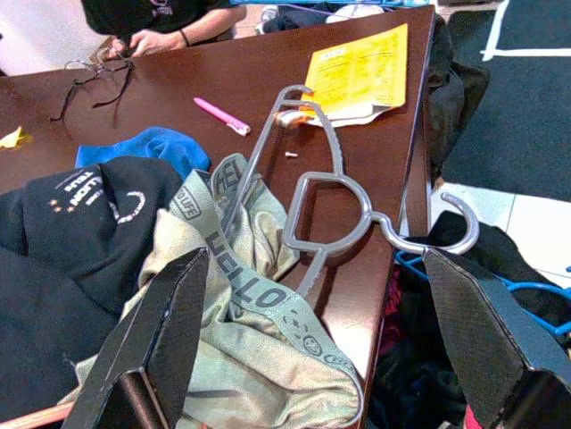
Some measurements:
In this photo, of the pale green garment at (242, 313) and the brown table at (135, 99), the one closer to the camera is the pale green garment.
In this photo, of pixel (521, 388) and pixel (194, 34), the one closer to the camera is pixel (521, 388).
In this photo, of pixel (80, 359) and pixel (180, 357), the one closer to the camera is pixel (180, 357).
